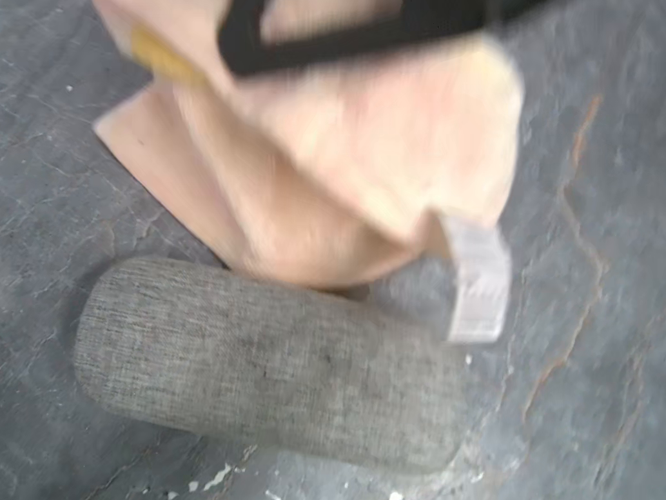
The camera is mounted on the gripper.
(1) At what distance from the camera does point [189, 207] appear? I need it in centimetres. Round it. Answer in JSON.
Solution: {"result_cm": 20}
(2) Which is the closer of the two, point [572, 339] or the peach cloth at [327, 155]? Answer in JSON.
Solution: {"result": "peach cloth at [327, 155]"}
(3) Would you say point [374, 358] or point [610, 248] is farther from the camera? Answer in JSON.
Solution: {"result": "point [610, 248]"}
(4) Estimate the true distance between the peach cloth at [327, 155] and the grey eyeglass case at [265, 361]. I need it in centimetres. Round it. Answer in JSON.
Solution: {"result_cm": 8}
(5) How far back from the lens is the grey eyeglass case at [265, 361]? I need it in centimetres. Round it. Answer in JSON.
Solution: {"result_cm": 16}
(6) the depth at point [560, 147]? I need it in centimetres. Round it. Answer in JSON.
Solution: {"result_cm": 28}
